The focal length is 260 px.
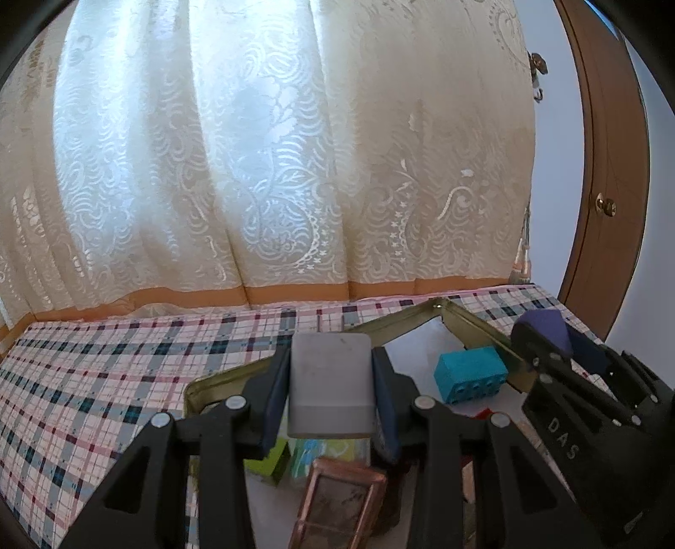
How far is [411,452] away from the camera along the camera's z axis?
6.3 centimetres

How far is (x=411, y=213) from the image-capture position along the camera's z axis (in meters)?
0.302

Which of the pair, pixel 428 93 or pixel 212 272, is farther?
pixel 212 272

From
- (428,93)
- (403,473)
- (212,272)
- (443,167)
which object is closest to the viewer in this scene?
(403,473)

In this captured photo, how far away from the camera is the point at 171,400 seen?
0.207 m

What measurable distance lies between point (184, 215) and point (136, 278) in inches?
6.22

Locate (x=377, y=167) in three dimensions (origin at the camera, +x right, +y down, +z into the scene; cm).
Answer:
(5.4, -14.1, 27.3)

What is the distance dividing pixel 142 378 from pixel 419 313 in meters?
0.326

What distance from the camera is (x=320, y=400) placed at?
0.302 ft

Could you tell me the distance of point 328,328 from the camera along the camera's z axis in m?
0.312

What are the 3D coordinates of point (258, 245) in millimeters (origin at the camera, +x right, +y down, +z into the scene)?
(-89, -54, 307)

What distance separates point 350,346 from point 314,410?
0.102ft

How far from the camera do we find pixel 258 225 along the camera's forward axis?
0.957 ft

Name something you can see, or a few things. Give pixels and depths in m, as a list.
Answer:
- curtain (262, 161): 0.248 m
- grey charger (331, 380): 0.097 m
- gold-rimmed tray (476, 330): 0.239 m

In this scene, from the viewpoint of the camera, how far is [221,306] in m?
0.341

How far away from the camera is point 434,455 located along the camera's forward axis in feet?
0.171

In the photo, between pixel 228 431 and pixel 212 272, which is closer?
pixel 228 431

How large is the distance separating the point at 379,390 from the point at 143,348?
32.1 cm
